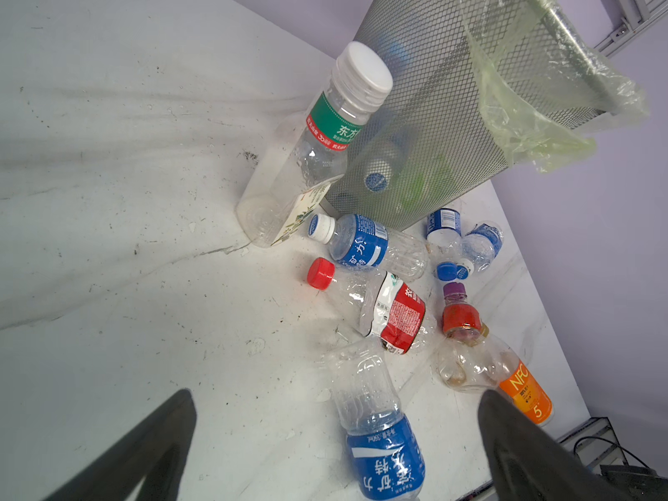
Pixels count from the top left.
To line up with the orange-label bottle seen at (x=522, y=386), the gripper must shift right.
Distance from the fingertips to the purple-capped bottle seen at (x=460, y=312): 35.4 centimetres.
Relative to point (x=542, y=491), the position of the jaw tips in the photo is higher.
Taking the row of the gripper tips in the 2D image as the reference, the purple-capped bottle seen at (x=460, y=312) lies above it.
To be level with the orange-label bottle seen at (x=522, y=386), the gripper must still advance 21.1 centimetres.
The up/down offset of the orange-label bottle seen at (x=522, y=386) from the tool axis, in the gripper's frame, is 25.9 centimetres down.
